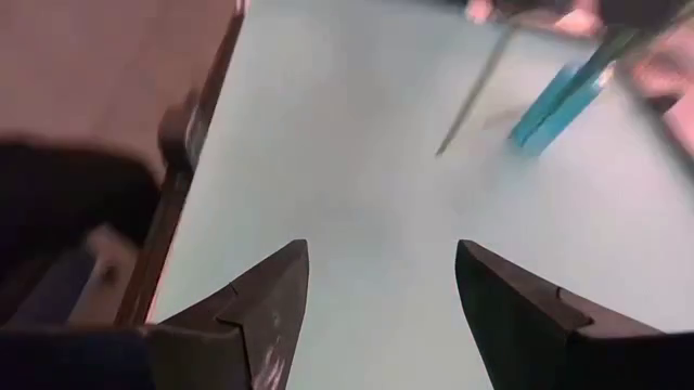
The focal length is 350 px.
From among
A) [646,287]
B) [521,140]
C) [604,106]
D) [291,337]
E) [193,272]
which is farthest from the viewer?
[604,106]

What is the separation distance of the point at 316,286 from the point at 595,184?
425 mm

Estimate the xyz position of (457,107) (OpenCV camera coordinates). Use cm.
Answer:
(15.1, -13.0, 51.3)

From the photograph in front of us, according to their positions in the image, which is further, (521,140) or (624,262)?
(521,140)

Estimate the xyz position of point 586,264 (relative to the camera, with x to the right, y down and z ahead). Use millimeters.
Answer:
(270, 79, 405)

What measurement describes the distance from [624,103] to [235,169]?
2.251 ft

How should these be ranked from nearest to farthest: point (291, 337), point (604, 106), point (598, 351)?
point (598, 351)
point (291, 337)
point (604, 106)

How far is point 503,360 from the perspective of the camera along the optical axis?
7.9 centimetres

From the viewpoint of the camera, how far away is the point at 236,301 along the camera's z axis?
0.07 meters

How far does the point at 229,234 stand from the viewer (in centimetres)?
32.0

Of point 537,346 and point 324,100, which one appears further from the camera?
point 324,100

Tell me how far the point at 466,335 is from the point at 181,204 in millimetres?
289

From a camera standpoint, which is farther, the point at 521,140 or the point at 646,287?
the point at 521,140

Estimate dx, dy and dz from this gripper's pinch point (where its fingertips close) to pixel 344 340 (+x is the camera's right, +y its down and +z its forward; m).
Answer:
(-0.018, 0.101, 0.182)

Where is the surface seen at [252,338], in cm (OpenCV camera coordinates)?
(-1.8, 2.5, 6.1)

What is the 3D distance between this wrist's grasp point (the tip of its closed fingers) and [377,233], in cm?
25.4

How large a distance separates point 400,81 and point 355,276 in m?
0.31

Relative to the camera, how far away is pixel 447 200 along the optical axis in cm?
41.0

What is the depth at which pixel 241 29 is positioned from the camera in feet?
1.64

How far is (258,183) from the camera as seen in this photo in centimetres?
35.9

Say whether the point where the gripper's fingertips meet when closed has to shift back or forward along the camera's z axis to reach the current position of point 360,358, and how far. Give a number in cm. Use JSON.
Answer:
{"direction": "forward", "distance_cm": 17.7}

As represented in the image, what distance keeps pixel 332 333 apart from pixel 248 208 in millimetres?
140

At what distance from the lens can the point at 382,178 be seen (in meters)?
0.41

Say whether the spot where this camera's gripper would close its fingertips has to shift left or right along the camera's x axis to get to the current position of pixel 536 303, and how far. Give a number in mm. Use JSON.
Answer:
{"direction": "right", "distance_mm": 25}

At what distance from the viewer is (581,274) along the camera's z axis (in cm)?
39.6

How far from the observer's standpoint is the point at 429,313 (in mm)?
324

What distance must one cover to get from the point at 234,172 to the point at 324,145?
0.355 feet
